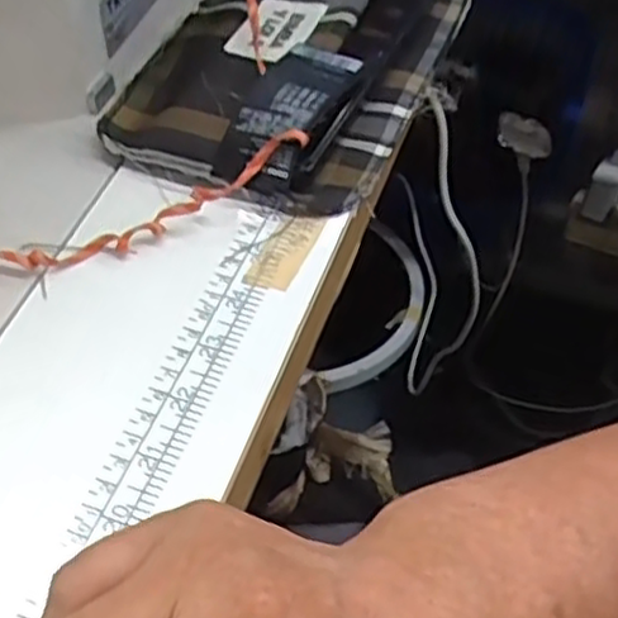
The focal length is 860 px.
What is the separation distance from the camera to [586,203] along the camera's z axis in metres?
1.04

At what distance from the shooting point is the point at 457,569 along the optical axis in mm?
229

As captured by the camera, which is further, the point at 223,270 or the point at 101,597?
the point at 223,270

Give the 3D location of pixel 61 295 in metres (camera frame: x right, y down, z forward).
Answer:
(-0.097, -0.005, 0.330)

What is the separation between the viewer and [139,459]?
11.24 inches

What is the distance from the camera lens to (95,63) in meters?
0.40

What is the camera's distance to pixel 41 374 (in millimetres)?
307

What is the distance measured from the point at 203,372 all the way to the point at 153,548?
0.385 ft

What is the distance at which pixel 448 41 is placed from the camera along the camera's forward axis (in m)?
0.44

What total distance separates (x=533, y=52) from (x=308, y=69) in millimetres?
837

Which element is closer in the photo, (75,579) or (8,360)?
(75,579)

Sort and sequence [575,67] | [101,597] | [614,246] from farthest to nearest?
1. [575,67]
2. [614,246]
3. [101,597]

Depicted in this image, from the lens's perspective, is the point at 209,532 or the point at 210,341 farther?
the point at 210,341

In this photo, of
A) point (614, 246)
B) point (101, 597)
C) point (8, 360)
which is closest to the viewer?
point (101, 597)

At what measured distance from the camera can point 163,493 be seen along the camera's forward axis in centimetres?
27.8

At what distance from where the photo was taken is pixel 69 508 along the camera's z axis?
0.895 feet

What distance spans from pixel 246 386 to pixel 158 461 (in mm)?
43

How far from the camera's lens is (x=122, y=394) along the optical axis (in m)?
0.30

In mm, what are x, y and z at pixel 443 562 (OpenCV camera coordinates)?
(36, 68, 229)

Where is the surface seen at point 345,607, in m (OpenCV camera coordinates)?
(0.008, 0.069, 0.195)

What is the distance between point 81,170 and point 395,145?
0.14 m

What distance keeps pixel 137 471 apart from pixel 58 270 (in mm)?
99

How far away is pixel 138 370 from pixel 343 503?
214 mm
